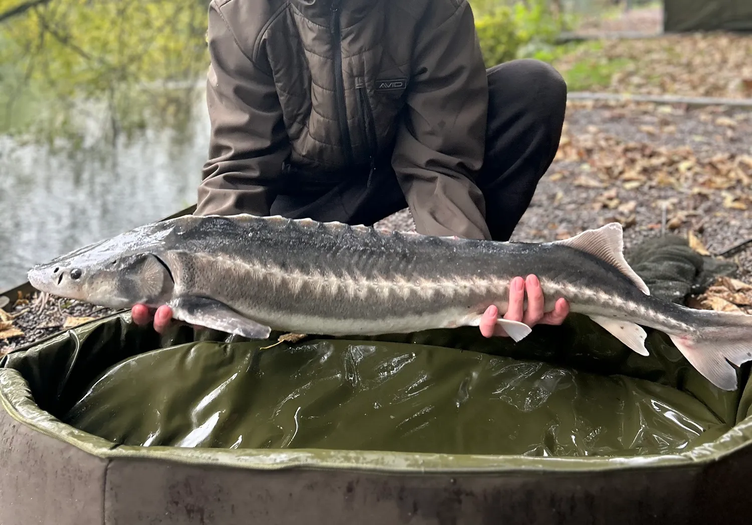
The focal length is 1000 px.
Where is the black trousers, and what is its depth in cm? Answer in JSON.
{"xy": [502, 163], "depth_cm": 167.9}
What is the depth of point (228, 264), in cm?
129.5
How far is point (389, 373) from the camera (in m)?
1.558
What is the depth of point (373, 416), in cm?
148.3
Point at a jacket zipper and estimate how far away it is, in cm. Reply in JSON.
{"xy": [368, 125], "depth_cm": 155.0}
